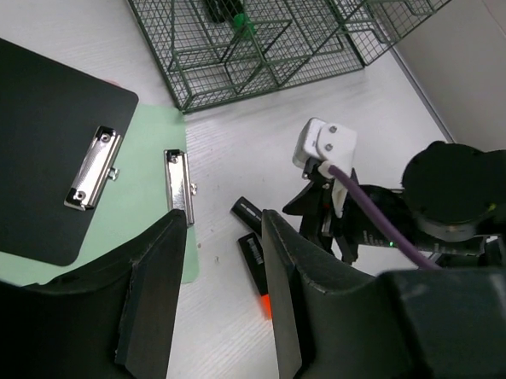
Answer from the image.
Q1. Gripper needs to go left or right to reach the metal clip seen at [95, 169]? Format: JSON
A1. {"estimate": "left"}

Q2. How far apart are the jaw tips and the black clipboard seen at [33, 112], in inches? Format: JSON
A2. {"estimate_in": 12.4}

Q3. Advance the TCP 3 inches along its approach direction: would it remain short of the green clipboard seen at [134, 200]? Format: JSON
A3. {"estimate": true}

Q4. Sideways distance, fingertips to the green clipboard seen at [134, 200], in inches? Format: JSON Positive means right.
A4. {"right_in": -4.3}

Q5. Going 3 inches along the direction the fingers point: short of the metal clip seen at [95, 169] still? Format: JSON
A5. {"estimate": true}

